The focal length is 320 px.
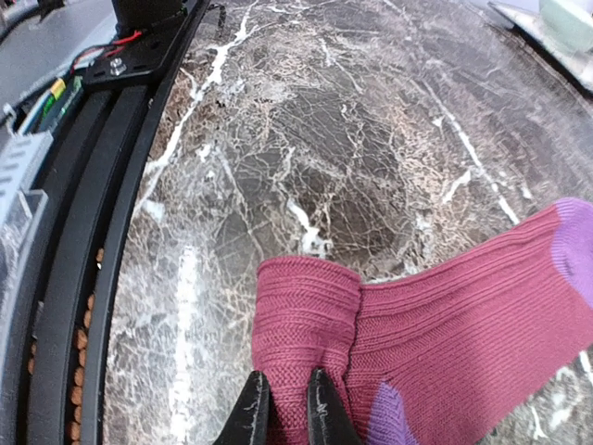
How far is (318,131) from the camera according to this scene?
17.0cm

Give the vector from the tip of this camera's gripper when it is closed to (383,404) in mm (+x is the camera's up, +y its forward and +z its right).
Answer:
(-12, 2, 33)

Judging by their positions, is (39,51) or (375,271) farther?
(39,51)

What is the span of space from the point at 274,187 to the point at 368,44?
6.67 inches

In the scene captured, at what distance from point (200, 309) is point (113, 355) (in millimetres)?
42

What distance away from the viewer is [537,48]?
0.278 metres

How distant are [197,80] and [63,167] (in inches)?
4.17

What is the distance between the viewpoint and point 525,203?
0.485 feet

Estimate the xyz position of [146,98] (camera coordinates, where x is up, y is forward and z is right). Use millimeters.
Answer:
(85, 192, -97)

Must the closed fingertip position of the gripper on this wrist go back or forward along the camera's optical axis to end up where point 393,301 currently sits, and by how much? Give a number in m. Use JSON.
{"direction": "forward", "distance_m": 0.023}

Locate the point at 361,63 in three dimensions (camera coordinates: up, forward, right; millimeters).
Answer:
(119, 212, 55)

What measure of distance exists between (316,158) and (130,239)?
9.9 centimetres

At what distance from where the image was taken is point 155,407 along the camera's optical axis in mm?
97

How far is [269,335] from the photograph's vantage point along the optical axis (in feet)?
0.303

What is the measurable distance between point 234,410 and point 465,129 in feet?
0.655

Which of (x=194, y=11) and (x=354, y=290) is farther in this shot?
(x=194, y=11)

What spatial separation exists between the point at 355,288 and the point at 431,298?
0.120 ft

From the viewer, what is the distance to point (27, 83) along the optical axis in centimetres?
20.8

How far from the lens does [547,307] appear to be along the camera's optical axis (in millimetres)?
112

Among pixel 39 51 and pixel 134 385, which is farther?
pixel 39 51

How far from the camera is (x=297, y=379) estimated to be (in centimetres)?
8.3

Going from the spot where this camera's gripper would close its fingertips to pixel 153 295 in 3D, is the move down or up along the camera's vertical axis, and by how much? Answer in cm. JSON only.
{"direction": "up", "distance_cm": 2.2}

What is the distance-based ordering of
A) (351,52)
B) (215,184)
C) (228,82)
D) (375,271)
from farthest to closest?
(351,52), (228,82), (215,184), (375,271)

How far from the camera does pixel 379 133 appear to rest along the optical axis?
0.171 m

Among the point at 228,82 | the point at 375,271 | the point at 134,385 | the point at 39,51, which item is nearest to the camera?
the point at 134,385

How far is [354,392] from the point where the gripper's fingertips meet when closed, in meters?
0.024

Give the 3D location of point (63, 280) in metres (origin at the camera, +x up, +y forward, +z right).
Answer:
(-0.027, 0.120, -0.104)
